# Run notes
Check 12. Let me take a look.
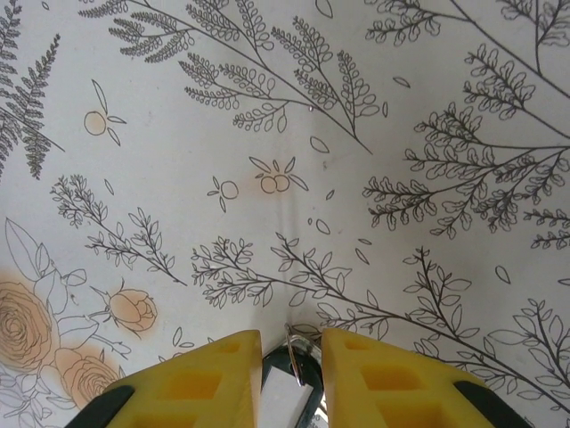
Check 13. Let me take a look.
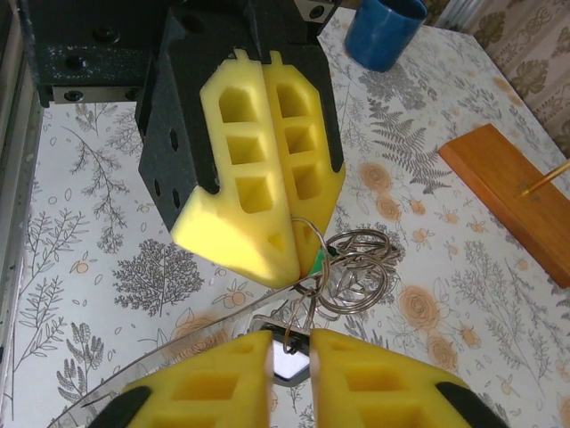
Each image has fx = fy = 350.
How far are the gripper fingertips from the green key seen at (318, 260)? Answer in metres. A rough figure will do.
0.03
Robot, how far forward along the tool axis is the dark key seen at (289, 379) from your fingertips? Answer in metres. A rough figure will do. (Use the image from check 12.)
0.01
